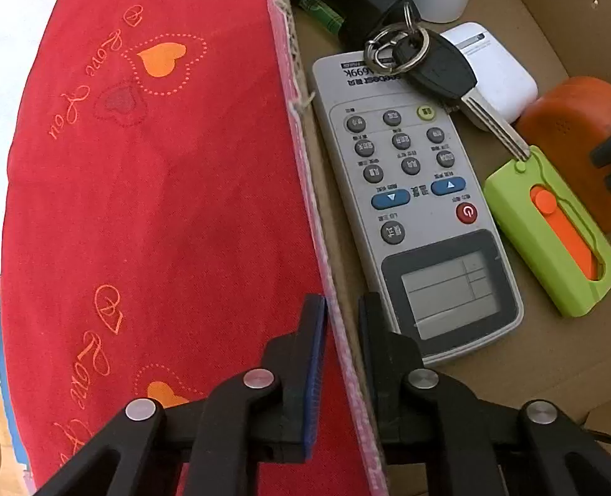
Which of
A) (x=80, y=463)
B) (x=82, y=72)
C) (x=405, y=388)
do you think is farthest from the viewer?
(x=82, y=72)

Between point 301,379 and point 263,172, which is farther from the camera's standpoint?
point 263,172

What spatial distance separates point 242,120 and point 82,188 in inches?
4.14

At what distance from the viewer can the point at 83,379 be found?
0.175 meters

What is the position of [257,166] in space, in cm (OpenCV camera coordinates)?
(-2.5, -4.0, 18.8)

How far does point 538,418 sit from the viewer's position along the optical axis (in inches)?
2.46

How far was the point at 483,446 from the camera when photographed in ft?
0.189

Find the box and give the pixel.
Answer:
[307,137]

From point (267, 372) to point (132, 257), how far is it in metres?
0.132

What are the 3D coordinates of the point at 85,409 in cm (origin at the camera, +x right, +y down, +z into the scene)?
(-12.2, 9.3, 17.2)

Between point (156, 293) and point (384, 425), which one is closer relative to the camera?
point (384, 425)

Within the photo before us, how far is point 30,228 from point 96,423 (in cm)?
12.1

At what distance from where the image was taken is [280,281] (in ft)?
0.563

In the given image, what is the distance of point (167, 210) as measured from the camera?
189mm

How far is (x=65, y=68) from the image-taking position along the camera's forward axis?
21.4cm

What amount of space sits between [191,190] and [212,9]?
134 mm

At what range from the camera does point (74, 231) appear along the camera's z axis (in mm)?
192

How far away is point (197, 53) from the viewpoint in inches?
8.27
